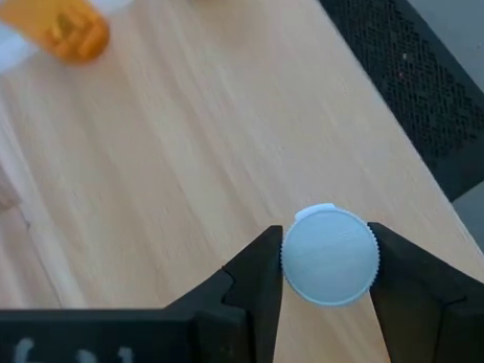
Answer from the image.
Q: Which is further into the scene, the white cap at pixel (x=329, y=246) or the large orange bottle at pixel (x=54, y=17)? Reply in plain English.
A: The large orange bottle is the farther one.
Q: Edge to edge, how wide is the white cap at pixel (x=329, y=246), in m? Reply in plain English.
A: Around 0.026 m, I'd say.
Q: Give an estimate of the distance between the large orange bottle at pixel (x=54, y=17) and the white cap at pixel (x=329, y=246). [m] Reply in plain English.
A: Close to 0.208 m.
